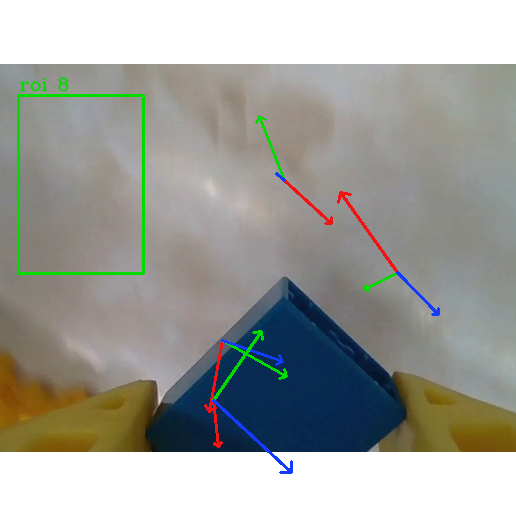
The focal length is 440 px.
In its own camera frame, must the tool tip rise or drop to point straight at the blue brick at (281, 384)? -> up
